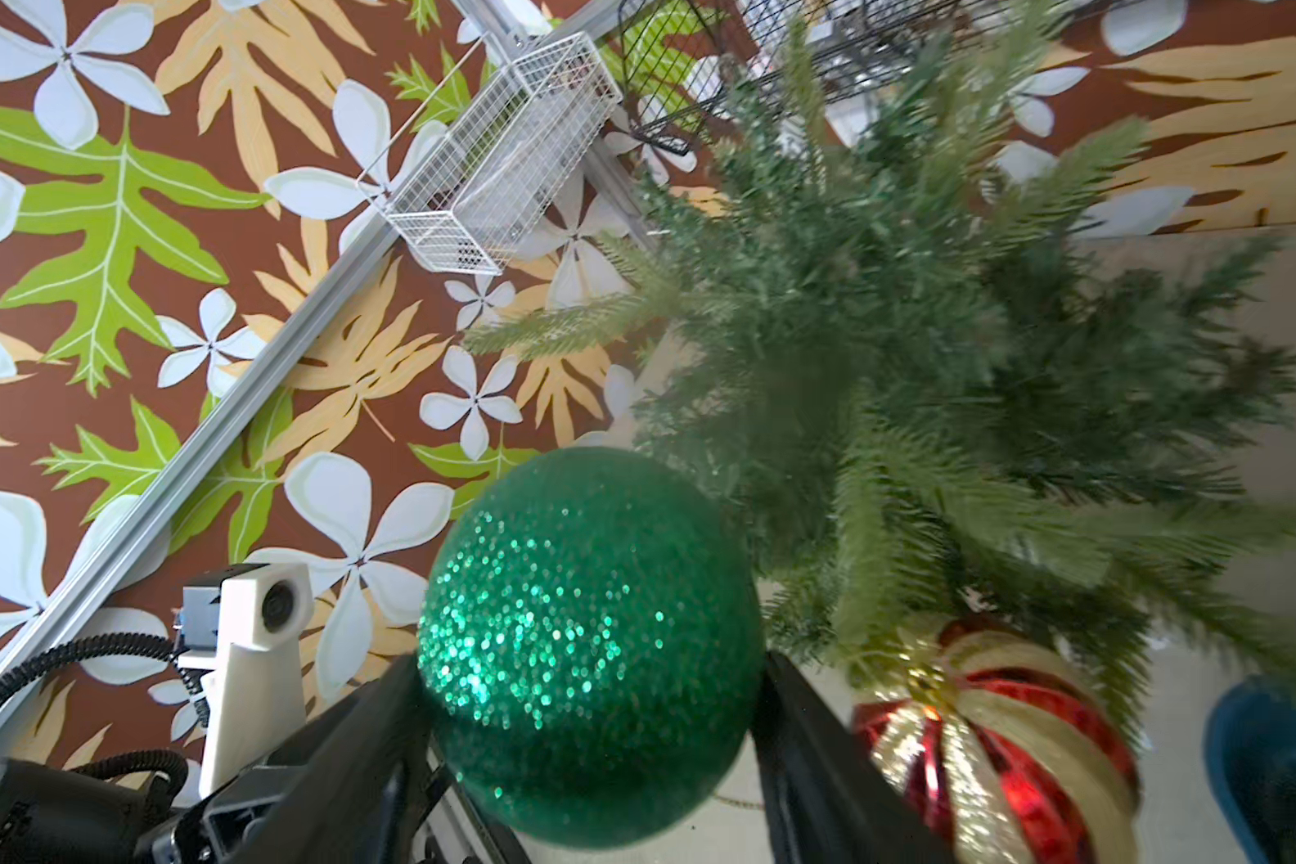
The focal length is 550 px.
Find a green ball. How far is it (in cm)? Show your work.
Location: (591, 631)
Edge pixels: (423, 607), (758, 688)
Size in the image = sqrt((758 - 423)^2 + (688 - 607)^2) = 345 px
Real size ≈ 5.4 cm
Distance = focal length * real size / size in the image = 550 * 5.4 / 345 = 8.6 cm
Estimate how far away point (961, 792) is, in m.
0.152
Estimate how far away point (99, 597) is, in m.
0.500
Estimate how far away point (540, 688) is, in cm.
7.9
